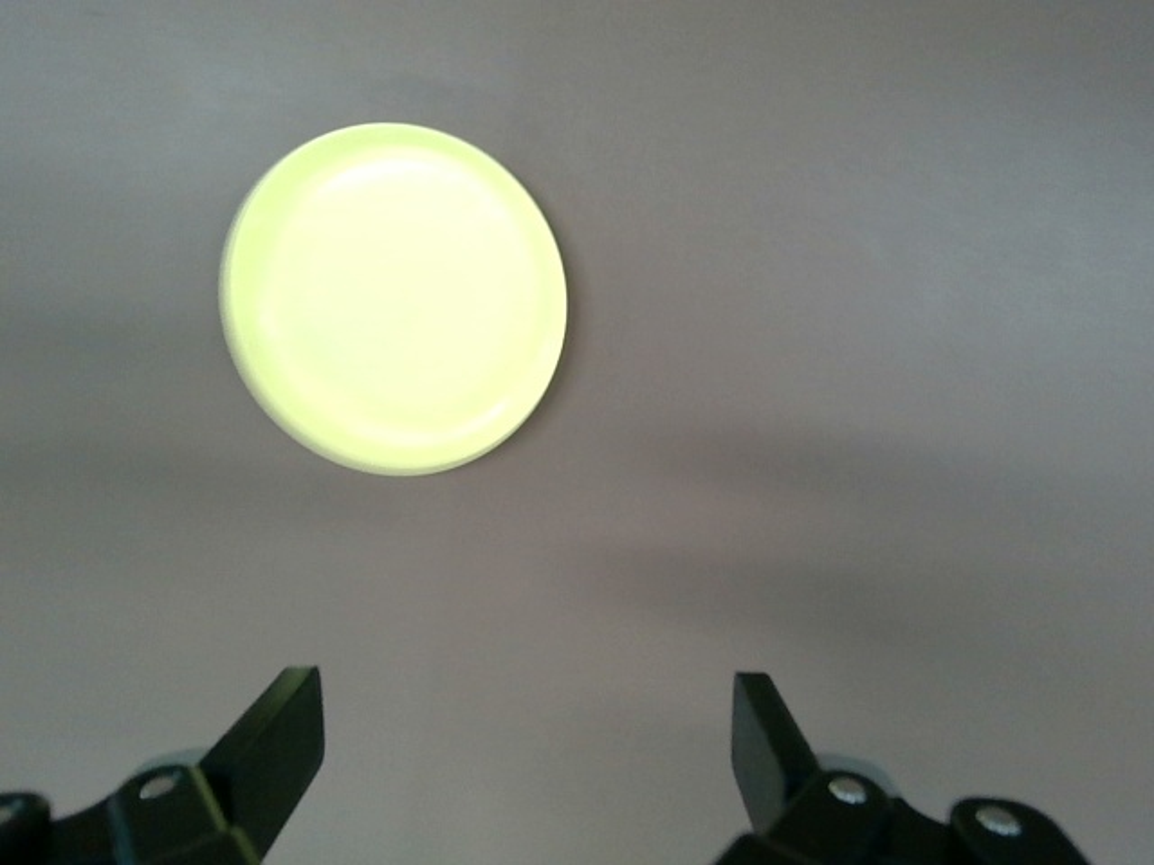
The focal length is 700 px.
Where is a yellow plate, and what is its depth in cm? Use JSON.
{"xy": [393, 278], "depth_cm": 38.5}
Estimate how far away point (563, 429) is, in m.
0.409
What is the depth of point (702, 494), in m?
0.417
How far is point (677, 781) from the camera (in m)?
0.461
